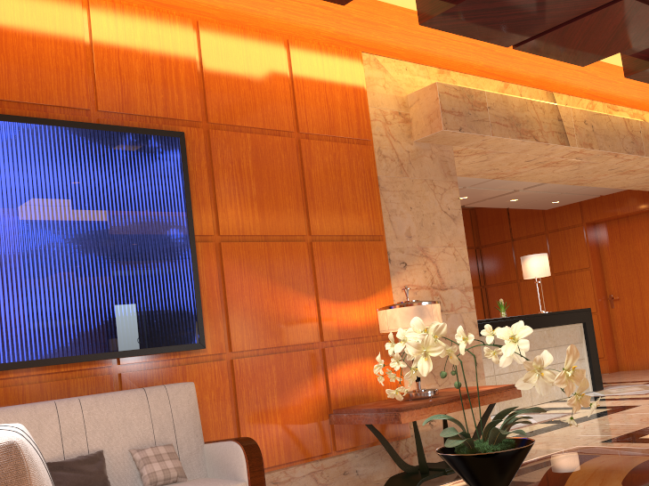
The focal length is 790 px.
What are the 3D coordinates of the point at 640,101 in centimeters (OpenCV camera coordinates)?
(392, -175, 968)

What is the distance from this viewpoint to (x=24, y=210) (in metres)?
4.57

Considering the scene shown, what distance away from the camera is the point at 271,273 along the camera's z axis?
18.5 feet

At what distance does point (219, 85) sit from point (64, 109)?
117 cm

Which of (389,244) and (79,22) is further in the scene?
(389,244)

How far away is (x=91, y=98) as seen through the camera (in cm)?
504

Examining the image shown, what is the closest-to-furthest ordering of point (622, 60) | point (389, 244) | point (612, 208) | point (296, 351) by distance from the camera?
point (296, 351), point (389, 244), point (622, 60), point (612, 208)

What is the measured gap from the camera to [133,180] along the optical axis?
5033 mm

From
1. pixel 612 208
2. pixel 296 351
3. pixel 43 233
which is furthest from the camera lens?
pixel 612 208

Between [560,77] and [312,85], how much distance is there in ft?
11.9

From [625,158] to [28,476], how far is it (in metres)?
8.59

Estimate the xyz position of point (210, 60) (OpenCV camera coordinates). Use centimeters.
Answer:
(-81, -129, 564)

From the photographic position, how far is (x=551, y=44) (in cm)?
645

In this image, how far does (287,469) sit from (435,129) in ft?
10.1

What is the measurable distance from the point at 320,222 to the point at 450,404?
169cm

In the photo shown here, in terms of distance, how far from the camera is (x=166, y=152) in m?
5.22

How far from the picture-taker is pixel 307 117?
6.12 m

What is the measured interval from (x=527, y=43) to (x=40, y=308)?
4.24 meters

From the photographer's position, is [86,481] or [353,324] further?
[353,324]

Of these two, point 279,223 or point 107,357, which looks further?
point 279,223

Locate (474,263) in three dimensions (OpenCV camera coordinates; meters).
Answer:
(2.99, 0.42, 15.68)

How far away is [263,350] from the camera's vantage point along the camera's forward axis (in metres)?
5.51

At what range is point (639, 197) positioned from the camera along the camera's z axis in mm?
13147
